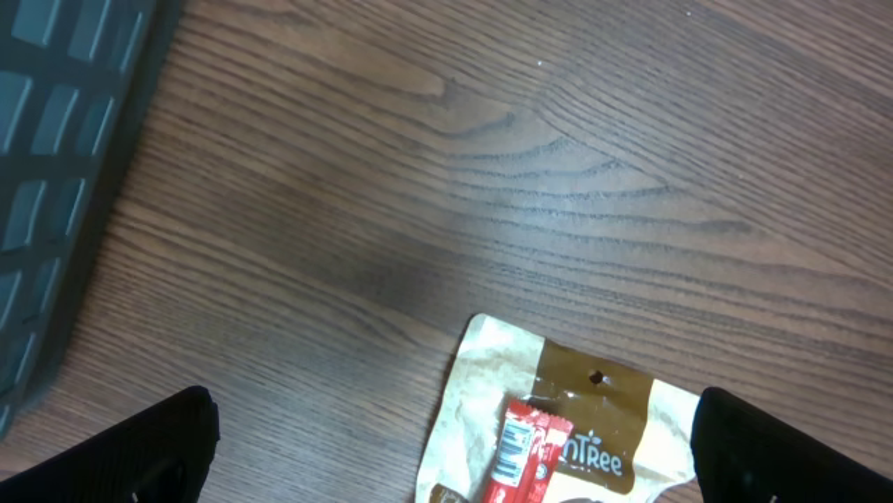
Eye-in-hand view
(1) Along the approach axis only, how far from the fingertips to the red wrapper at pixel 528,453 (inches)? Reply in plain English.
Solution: Measured along the approach axis, the fingertips are short of the red wrapper at pixel 528,453 by 3.5 inches.
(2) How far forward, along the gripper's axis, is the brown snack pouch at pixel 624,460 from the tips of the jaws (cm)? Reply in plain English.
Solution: The axial distance from the jaws to the brown snack pouch at pixel 624,460 is 10.1 centimetres.
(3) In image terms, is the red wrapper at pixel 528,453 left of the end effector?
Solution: No
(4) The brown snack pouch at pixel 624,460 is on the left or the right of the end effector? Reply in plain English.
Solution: Measured against the claw, the brown snack pouch at pixel 624,460 lies right.
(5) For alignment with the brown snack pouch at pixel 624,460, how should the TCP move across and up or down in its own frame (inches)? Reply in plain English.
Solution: The sideways and vertical offset from the gripper's axis to the brown snack pouch at pixel 624,460 is 3.8 inches right and 5.5 inches down.
